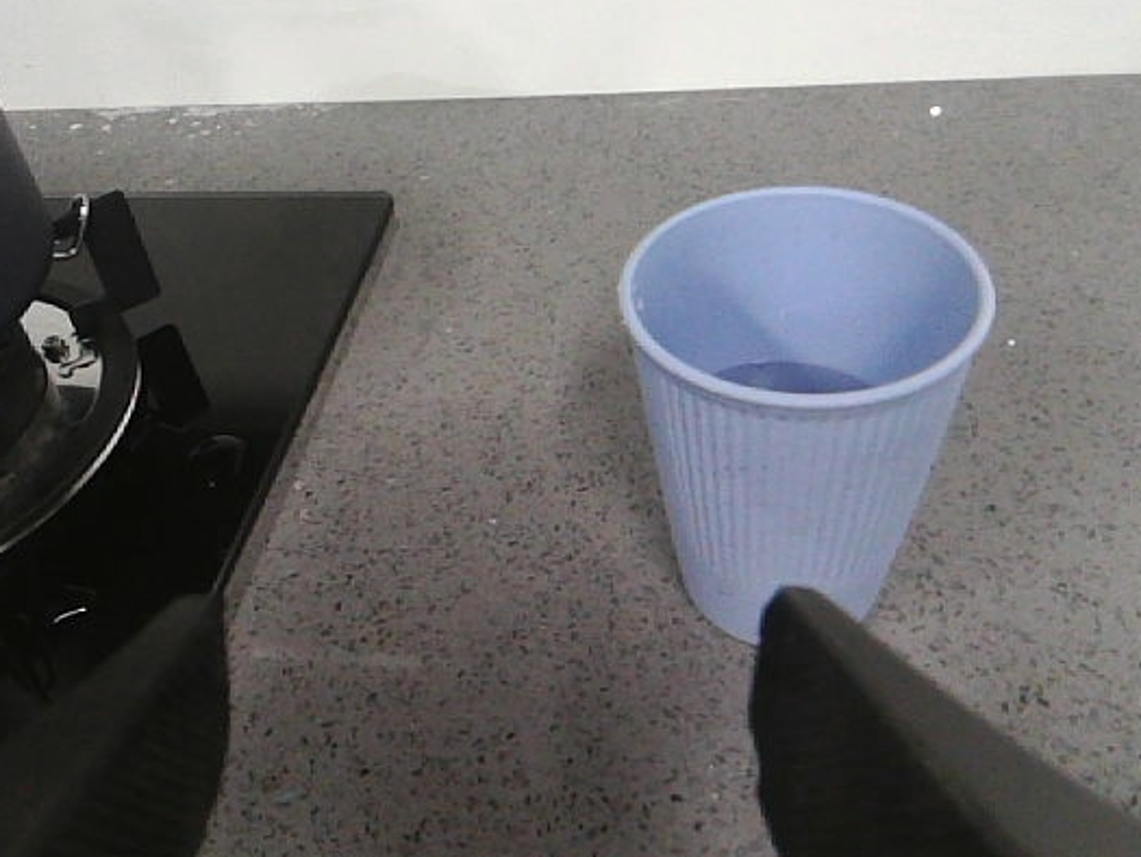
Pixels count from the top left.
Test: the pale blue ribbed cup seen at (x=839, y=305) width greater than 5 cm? yes
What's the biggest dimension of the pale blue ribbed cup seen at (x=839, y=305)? 11.3 cm
